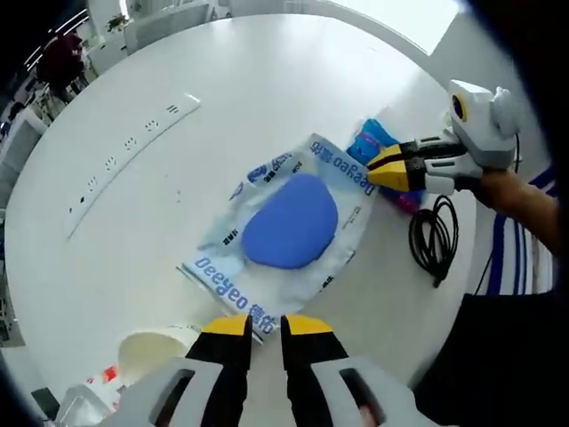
Input: Compute the norm of the vector from the white wipes packet near (293, 231) to the point at (410, 156). [cm]
Output: ~15.8 centimetres
Input: I'd like the distance from the camera to the white wipes packet near (293, 231). [cm]
Output: 18.6 centimetres, roughly.
Input: Could you estimate how far the round white table near (267, 80) is from the camera (cm)?
Output: The depth is 26.4 centimetres.
Input: Which of the long white power strip near (124, 156) or the point at (410, 156) is the shorter distance from the camera?
Output: Going with the point at (410, 156).
Input: Is the point at (163, 157) further back in the scene than the point at (323, 339)? Write 1 for yes and 0 for no.
Output: 1
Input: How much further from the camera does the blue tissue pack near (372, 140) appear to be than the point at (275, 278) (cm)?
Output: By about 3.4 centimetres.
Input: Could you figure out which of the point at (156, 138) and the point at (428, 166) is farther away?
Output: The point at (156, 138).
Input: Could you work out the distance between the round white table near (267, 80) and the blue tissue pack near (372, 140) (cm)?
Output: roughly 21.1 centimetres
